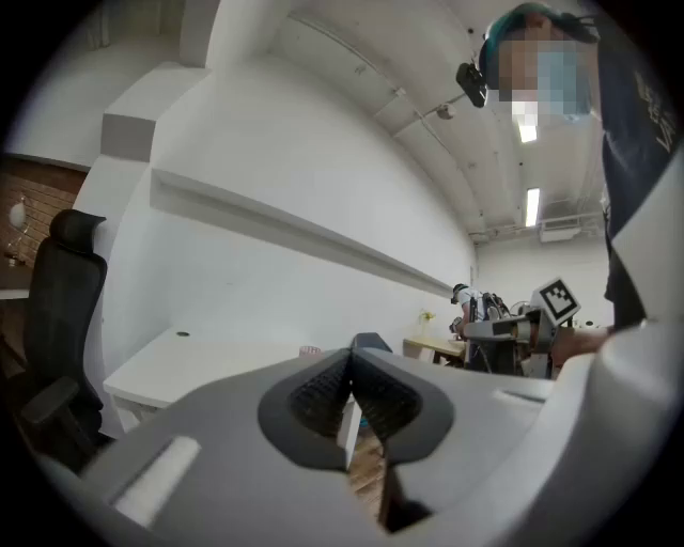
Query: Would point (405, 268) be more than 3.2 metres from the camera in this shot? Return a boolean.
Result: False
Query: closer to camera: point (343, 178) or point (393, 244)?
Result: point (343, 178)
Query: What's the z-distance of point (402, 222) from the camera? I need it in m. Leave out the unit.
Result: 1.49
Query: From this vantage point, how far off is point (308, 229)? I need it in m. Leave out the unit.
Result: 1.02
